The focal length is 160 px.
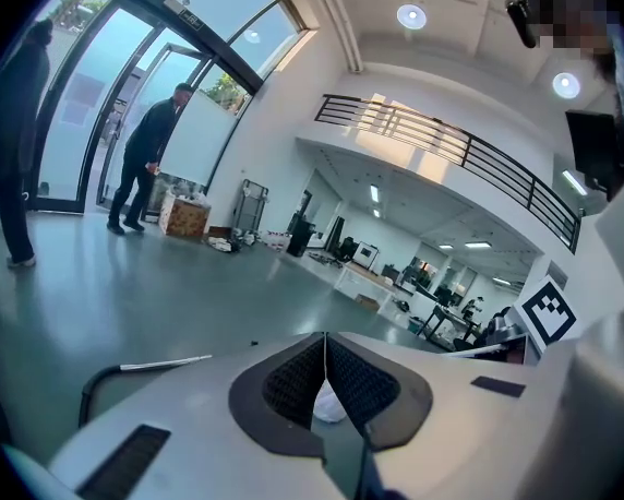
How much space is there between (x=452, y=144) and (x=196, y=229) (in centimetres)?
448.8

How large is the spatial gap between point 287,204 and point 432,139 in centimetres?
348.3

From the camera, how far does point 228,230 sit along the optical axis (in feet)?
9.57

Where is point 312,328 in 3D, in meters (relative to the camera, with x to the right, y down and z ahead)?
(0.000, 0.761, 1.510)

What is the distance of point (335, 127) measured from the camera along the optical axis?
2741 mm

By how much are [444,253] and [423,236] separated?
1.22 meters

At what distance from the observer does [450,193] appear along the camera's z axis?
6.980 feet

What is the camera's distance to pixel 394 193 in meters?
4.16

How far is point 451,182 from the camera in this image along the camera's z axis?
1982 mm

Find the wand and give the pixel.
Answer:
(165, 361)

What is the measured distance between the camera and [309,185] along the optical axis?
4.90 meters

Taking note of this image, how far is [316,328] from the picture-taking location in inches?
60.42

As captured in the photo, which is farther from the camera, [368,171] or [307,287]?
[368,171]

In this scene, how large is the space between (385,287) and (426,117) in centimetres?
332.2

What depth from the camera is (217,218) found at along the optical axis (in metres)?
2.65

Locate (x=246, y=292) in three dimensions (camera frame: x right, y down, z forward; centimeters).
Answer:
(-67.7, 42.7, 160.2)

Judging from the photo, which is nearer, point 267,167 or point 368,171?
point 267,167
